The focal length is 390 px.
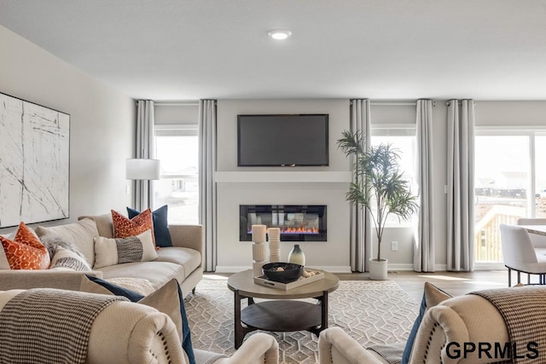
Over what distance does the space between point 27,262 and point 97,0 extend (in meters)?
1.70

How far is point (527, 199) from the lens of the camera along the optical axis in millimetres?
5648

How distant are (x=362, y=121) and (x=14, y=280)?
180 inches

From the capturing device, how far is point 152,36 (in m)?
3.12

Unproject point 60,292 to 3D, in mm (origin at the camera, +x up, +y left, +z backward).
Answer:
(-296, 567, -1039)

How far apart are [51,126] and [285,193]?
3.04m

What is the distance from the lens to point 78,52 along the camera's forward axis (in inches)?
138

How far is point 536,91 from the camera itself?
500 centimetres

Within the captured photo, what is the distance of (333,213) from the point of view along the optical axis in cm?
549

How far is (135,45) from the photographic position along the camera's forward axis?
3.33 m

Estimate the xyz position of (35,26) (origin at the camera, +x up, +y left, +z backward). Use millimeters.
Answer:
(1164, 1782, -2924)

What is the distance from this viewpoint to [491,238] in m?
5.72

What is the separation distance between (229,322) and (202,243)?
1.16m

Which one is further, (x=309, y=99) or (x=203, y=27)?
(x=309, y=99)

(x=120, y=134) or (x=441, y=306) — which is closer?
(x=441, y=306)

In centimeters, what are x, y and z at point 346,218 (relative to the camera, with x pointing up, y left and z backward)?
(-52, -104, -550)

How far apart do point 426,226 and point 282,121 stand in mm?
2494

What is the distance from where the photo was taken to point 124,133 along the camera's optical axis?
530cm

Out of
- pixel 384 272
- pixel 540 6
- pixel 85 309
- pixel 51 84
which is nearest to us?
pixel 85 309

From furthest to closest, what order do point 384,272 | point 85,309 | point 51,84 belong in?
point 384,272 → point 51,84 → point 85,309

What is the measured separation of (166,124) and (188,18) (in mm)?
3120

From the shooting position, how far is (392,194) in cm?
500

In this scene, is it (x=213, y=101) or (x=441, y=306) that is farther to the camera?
(x=213, y=101)
